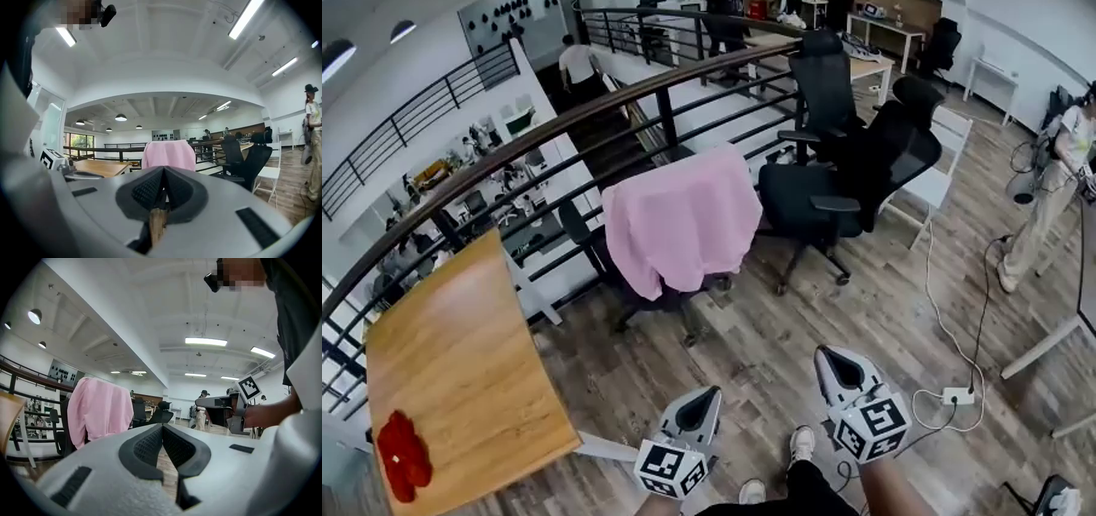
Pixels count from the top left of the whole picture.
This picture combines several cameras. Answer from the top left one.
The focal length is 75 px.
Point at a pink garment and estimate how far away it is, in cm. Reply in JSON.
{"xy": [169, 154], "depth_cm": 52.9}
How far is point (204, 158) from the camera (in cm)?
302.2
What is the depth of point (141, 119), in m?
6.209
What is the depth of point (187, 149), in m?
0.537
